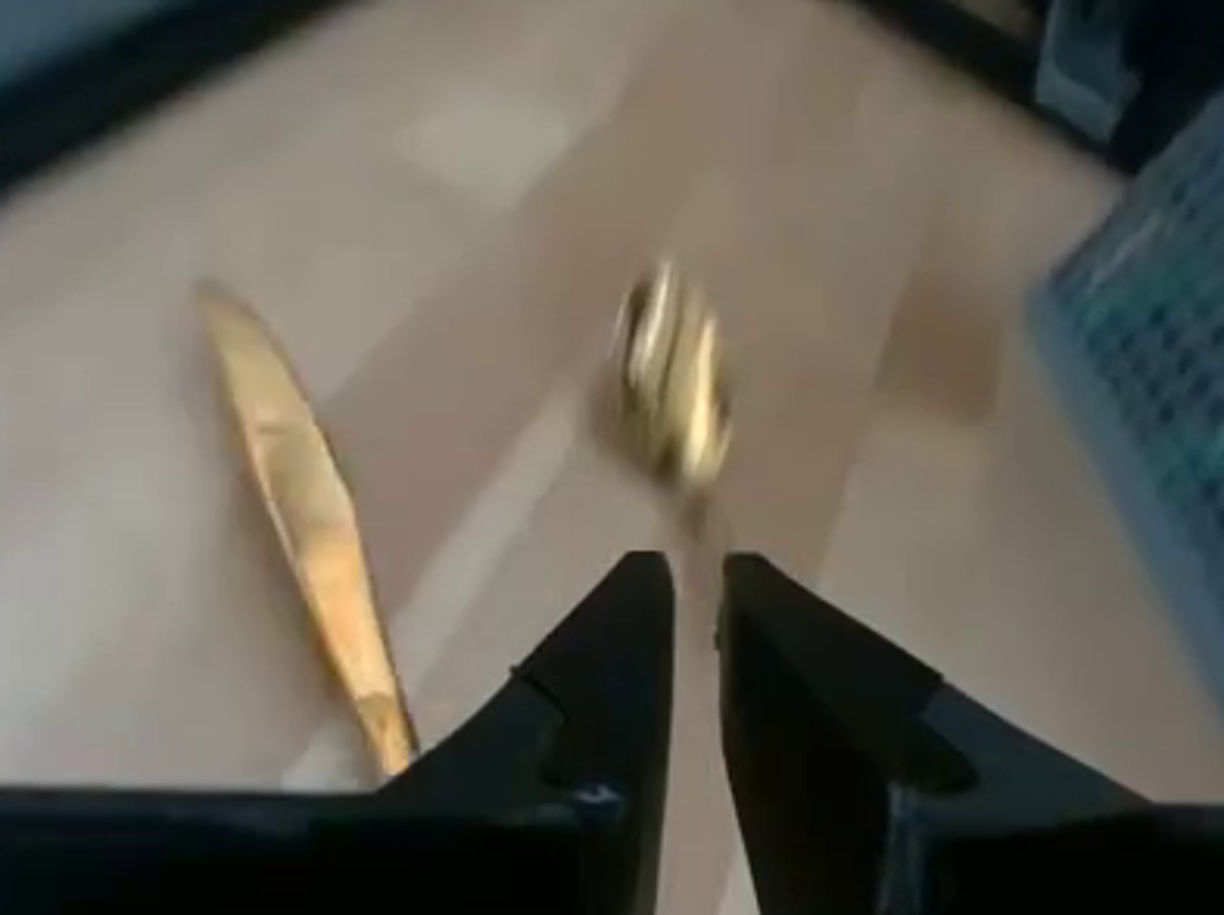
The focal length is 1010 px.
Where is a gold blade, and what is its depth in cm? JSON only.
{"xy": [297, 477], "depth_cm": 24.2}
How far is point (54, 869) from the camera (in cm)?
3.5
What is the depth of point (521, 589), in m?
0.251
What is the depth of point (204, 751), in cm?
19.9
